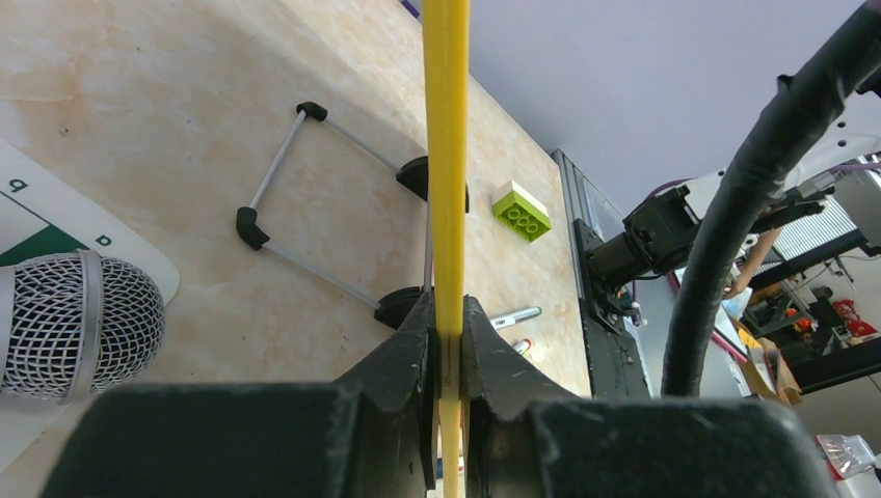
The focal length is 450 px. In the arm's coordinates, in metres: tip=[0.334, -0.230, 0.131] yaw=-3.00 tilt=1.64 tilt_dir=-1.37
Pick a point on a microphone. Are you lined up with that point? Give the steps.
Microphone: pixel (81, 300)
Going straight down, the gripper lands at: (289, 423)
Offset right in the image: about -0.093 m
Offset up in the image: about -0.010 m (as if seen from straight overhead; perspective puts the point's pixel above the landing spot)
Image right, in the arm's axes = (cos(yaw), sin(yaw)) = (cos(-3.00), sin(-3.00)) = (-0.990, -0.141)
Image up, in the arm's axes = (-sin(yaw), cos(yaw)) = (0.141, -0.990)
Move = offset right * image right + offset up * image up = -0.093 * (-0.990, -0.141) + (-0.010) * (0.141, -0.990) = (0.091, 0.023) m
Goal = tip + move = (0.334, -0.230) + (0.091, 0.023) = (0.425, -0.207) m
Length of the move = sqrt(0.091^2 + 0.023^2) = 0.094 m
Lined up (within 0.02 m)? 0.094 >= 0.02, so no
